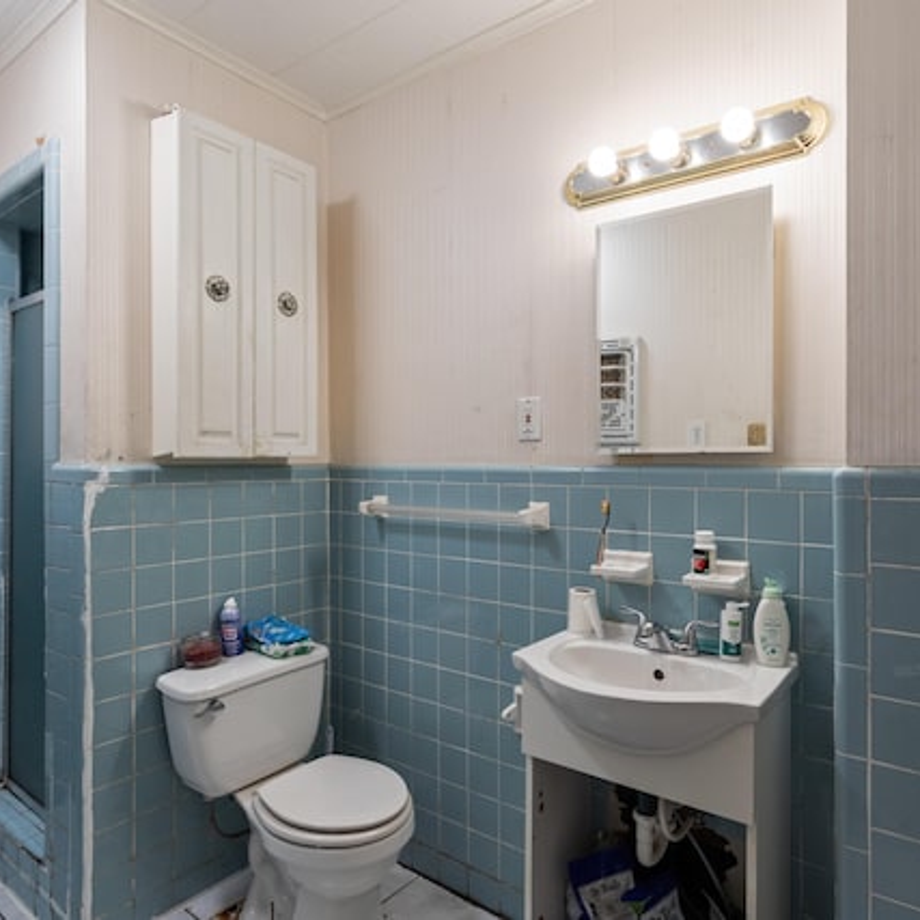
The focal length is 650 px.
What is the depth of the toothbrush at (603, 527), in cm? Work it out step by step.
Edge pixels: (607, 498), (601, 563)
Physical size across the line of sight ≈ 16.5 cm
Size in pixels = sqrt((607 - 601)^2 + (563 - 498)^2) = 65 px
Depth = focal length * physical size / size in pixels = 650 * 16.5 / 65 = 165.0 cm
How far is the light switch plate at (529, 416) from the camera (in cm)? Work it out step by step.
Edge pixels: (528, 396), (529, 442)
Physical size across the line of sight ≈ 12.6 cm
Size in pixels = sqrt((529 - 528)^2 + (442 - 396)^2) = 46 px
Depth = focal length * physical size / size in pixels = 650 * 12.6 / 46 = 178.0 cm
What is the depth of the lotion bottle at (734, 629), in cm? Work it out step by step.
Edge pixels: (734, 601), (728, 659)
Physical size across the line of sight ≈ 12.4 cm
Size in pixels = sqrt((734 - 728)^2 + (659 - 601)^2) = 58 px
Depth = focal length * physical size / size in pixels = 650 * 12.4 / 58 = 139.0 cm
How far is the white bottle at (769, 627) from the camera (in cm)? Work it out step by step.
Edge pixels: (772, 578), (771, 667)
Physical size across the line of sight ≈ 18.1 cm
Size in pixels = sqrt((772 - 771)^2 + (667 - 578)^2) = 89 px
Depth = focal length * physical size / size in pixels = 650 * 18.1 / 89 = 132.2 cm
